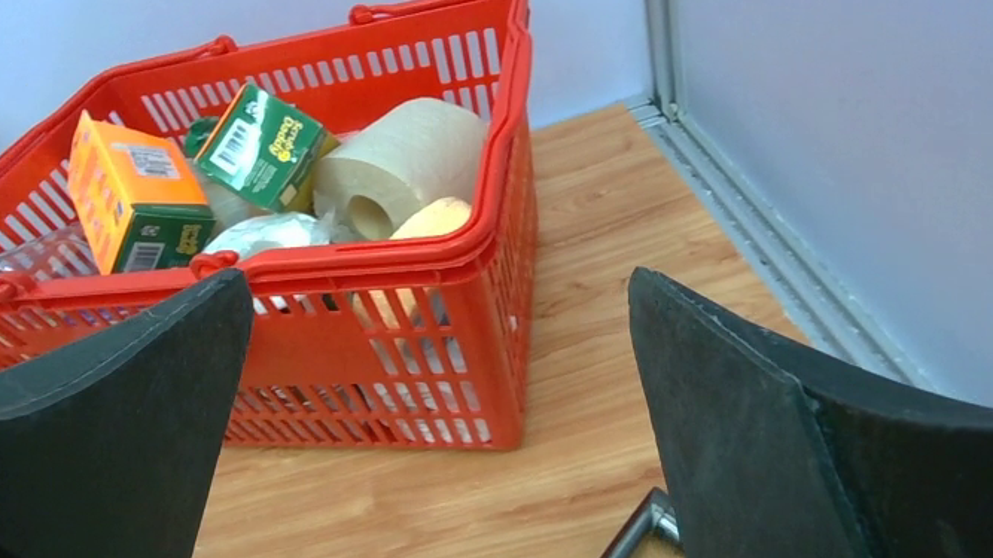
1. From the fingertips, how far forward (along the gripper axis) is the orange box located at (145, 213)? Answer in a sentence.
The forward distance from the fingertips along the gripper's pointing direction to the orange box located at (145, 213) is 209 mm.
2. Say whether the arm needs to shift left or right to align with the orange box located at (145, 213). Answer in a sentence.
In the photo, the orange box located at (145, 213) is found to the left of the gripper.
